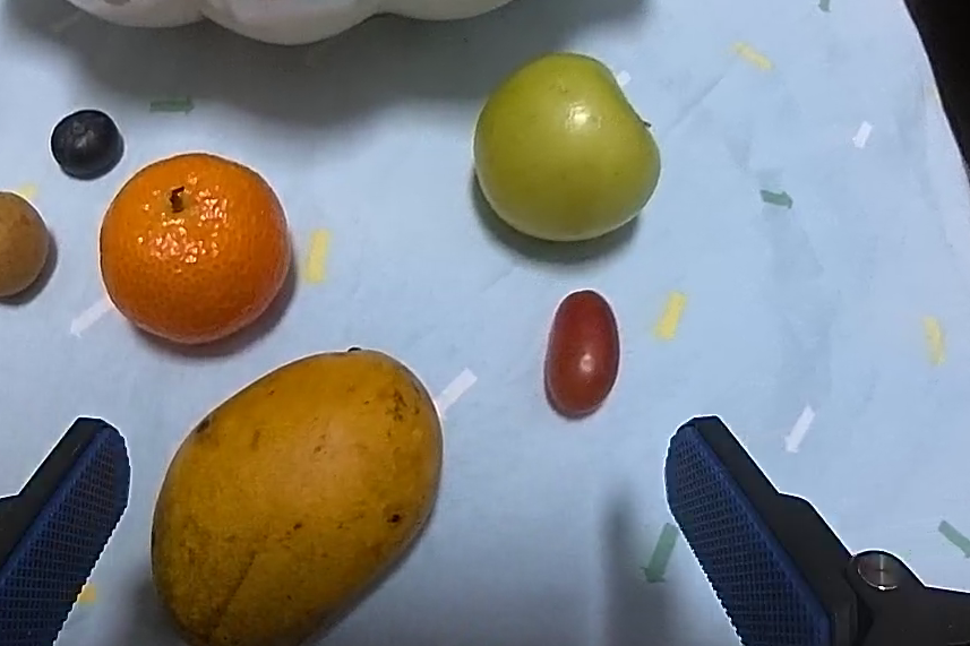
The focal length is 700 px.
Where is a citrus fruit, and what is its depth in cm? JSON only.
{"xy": [194, 239], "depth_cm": 15.0}
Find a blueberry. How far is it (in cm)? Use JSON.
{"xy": [87, 143], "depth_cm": 19.0}
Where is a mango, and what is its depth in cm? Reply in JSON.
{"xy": [301, 490], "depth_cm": 12.4}
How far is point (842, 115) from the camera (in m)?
0.211
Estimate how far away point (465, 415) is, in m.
0.165
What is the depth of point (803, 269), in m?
0.184
